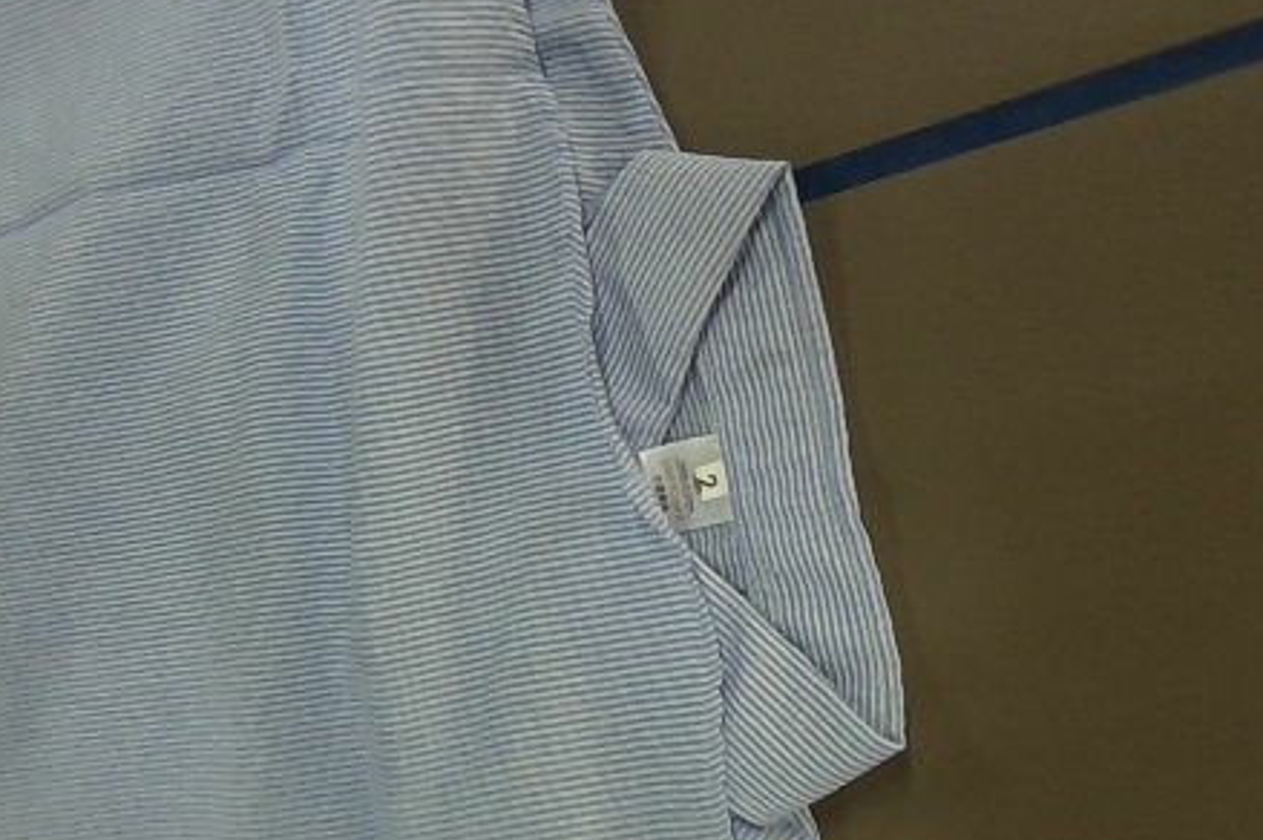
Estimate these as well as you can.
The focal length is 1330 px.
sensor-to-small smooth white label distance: 39 cm
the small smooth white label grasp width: 2 cm
